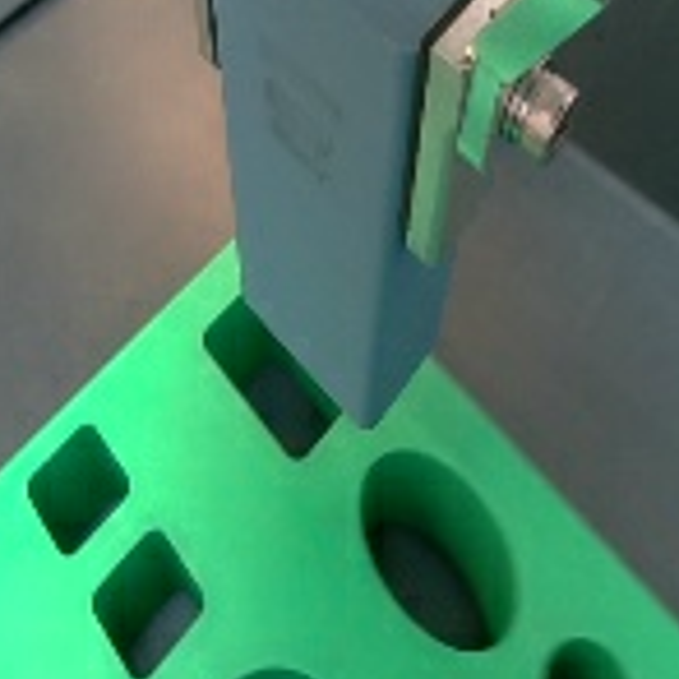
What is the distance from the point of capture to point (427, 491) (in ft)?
0.85

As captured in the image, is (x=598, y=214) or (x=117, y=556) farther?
(x=598, y=214)

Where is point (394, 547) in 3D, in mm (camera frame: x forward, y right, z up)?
(277, 20, -58)

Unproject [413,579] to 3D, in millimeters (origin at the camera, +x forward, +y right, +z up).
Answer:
(273, 27, -66)

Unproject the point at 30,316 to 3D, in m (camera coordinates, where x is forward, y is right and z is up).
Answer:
(0.319, -0.140, 0.008)

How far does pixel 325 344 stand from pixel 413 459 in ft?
0.26

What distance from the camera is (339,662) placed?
0.22 metres

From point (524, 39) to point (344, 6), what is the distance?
0.094ft

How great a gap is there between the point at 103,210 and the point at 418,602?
7.85 inches

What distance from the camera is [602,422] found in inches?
11.92

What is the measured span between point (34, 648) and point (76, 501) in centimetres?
5.3

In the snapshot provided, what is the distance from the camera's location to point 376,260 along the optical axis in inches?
5.68

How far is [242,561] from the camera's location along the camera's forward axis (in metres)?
0.23

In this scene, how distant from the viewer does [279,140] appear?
147mm

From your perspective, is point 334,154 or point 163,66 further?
point 163,66

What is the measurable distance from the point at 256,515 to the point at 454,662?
2.69 inches

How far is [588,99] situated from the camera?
13.40 inches

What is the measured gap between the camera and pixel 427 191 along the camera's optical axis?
12.6 cm

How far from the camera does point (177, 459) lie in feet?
0.79

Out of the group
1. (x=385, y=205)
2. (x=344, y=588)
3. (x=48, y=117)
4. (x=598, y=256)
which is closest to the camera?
(x=385, y=205)

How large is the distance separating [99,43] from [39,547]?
0.784 ft

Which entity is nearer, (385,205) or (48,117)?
(385,205)

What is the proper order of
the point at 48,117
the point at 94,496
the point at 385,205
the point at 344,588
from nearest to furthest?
1. the point at 385,205
2. the point at 344,588
3. the point at 94,496
4. the point at 48,117
